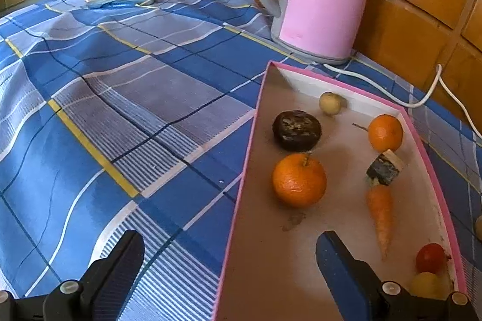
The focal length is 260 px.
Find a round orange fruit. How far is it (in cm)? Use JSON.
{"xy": [299, 178], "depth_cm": 16.8}
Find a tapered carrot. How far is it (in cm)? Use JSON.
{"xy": [380, 203], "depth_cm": 18.6}
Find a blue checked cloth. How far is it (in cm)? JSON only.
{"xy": [118, 114], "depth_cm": 23.1}
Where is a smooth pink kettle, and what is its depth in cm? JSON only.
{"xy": [318, 10], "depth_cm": 33.1}
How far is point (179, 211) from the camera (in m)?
0.174
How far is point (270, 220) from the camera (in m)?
0.179
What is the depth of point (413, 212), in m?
0.203
